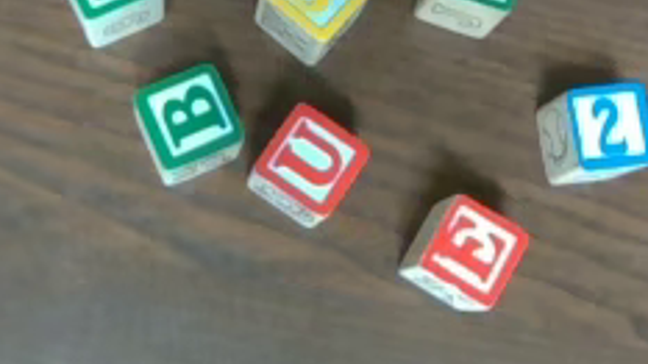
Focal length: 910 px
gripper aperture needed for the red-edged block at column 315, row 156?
Roughly 30 millimetres.
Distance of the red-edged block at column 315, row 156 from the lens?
Roughly 307 millimetres.
